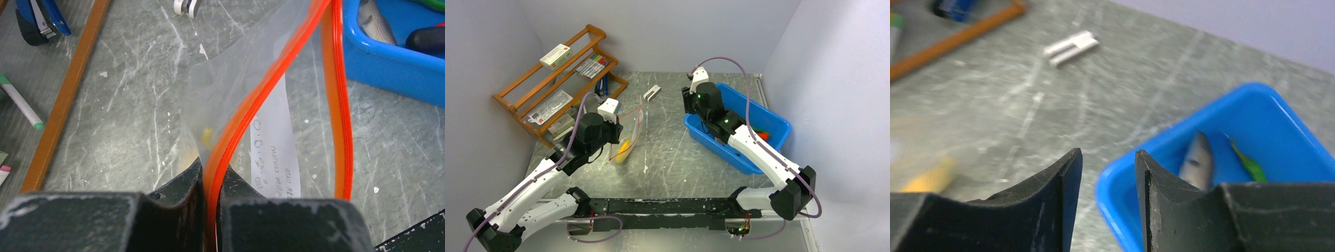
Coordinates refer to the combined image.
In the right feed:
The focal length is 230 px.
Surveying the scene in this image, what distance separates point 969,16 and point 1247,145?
2.023ft

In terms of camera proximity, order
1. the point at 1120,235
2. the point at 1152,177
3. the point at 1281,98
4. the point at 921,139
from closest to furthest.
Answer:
the point at 1152,177, the point at 1120,235, the point at 1281,98, the point at 921,139

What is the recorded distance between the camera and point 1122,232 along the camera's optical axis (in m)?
0.263

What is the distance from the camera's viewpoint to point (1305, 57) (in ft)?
1.642

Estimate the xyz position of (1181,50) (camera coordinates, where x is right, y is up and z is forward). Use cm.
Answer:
(14.3, 16.6, 50.4)

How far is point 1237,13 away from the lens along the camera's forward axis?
0.461m

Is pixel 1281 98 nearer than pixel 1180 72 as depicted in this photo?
Yes

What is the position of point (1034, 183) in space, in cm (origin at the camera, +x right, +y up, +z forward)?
(-3.3, -2.3, 9.0)

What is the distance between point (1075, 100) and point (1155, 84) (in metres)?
0.167

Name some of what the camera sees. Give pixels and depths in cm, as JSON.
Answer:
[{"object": "green pod", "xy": [1249, 164], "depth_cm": 41.1}, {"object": "blue bin", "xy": [1278, 136], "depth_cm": 35.5}, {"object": "silver-grey fish", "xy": [1197, 162], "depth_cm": 37.7}]

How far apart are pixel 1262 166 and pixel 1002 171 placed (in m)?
0.462

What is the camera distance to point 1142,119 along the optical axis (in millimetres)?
445

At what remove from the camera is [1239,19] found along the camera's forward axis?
0.471m

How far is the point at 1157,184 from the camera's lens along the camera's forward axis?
85 millimetres

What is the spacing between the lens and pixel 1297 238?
1.14 inches

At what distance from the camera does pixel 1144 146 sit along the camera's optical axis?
29.8 centimetres

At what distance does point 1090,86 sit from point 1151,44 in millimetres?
170

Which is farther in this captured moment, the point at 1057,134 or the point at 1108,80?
the point at 1108,80
